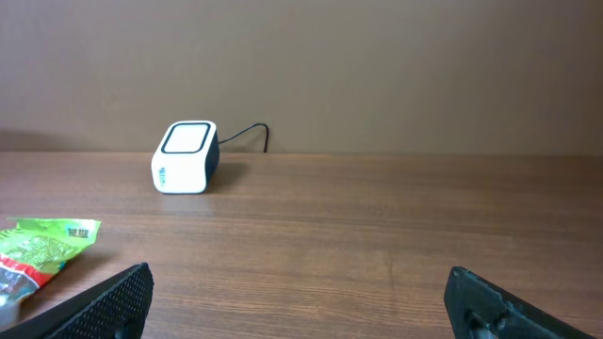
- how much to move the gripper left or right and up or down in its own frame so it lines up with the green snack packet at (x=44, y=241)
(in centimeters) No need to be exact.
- Left by 29 cm / down by 15 cm
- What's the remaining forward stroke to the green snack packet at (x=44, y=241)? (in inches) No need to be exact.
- Approximately 8 in
